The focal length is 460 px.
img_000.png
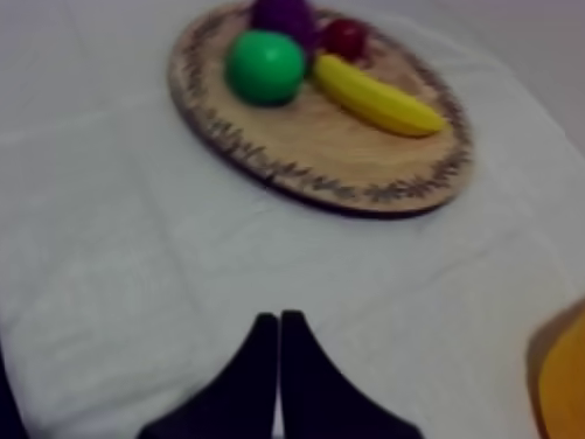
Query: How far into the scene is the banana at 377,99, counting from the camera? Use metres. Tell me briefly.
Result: Roughly 0.388 meters from the viewpoint.
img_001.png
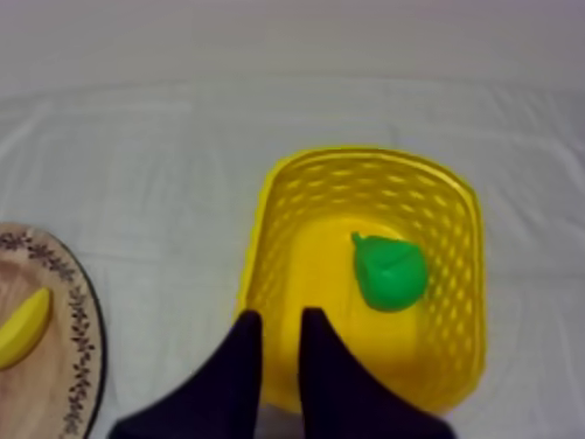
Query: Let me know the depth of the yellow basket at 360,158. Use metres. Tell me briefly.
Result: 0.370 meters from the camera.
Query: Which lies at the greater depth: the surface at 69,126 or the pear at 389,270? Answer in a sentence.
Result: The more distant is the surface at 69,126.
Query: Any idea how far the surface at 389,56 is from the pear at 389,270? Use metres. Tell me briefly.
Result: Close to 0.283 meters.
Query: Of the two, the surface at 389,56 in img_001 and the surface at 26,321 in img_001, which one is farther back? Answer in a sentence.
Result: The surface at 389,56 in img_001 is the farther one.
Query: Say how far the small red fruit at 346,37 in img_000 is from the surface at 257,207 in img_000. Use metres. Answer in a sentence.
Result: It comes to 0.220 meters.
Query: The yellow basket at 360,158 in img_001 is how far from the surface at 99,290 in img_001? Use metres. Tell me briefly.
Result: Best guess: 0.281 meters.
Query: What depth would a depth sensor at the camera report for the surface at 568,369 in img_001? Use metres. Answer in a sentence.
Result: It's roughly 0.375 meters from the lens.
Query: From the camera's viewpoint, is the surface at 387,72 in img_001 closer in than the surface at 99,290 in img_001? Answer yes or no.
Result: no
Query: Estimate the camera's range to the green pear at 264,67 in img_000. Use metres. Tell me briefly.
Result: Depth: 0.351 meters.
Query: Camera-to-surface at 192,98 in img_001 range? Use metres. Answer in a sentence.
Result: The depth is 0.526 meters.
